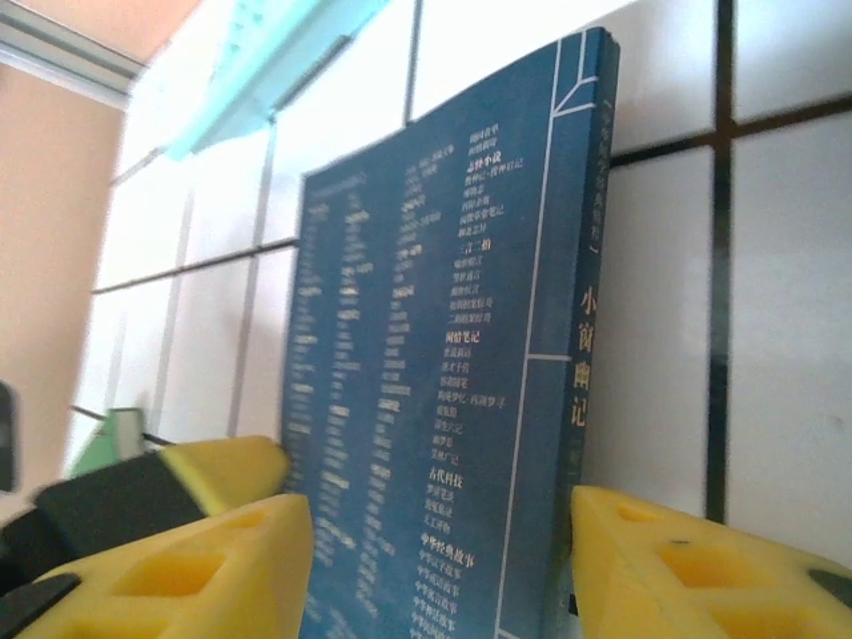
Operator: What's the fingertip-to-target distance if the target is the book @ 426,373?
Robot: 1.8 in
